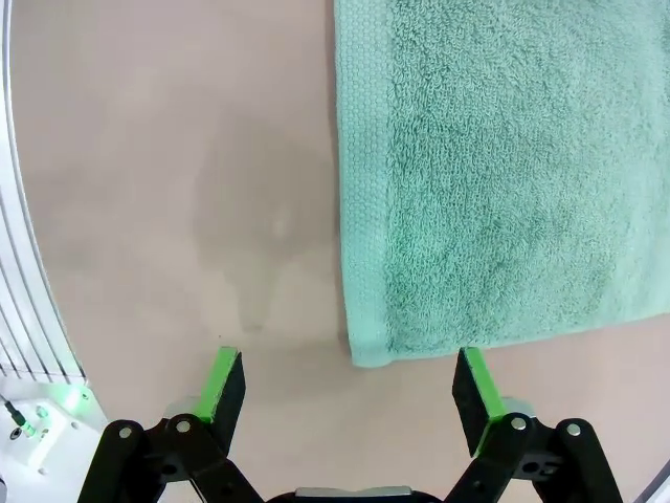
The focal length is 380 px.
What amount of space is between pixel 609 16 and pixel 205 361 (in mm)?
242

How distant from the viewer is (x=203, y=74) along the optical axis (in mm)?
115

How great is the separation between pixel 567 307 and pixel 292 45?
0.565 feet

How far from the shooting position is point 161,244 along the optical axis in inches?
5.48

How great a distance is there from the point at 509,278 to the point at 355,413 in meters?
0.10

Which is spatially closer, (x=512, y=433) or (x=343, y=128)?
(x=512, y=433)

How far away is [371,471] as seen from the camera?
0.21 m

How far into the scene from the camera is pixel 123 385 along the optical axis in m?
0.17

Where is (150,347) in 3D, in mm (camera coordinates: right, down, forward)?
(-86, 41, 159)

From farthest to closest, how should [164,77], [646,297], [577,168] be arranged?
[646,297]
[577,168]
[164,77]

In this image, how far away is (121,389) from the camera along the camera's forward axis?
0.17 meters

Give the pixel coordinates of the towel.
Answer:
[503, 169]

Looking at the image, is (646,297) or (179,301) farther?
(646,297)

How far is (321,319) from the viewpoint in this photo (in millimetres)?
158

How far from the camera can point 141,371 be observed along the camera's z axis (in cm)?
16.5

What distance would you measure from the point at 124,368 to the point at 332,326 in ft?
0.35

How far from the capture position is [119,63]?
109 mm

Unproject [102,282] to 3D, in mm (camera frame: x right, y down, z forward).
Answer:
(-102, 10, 144)
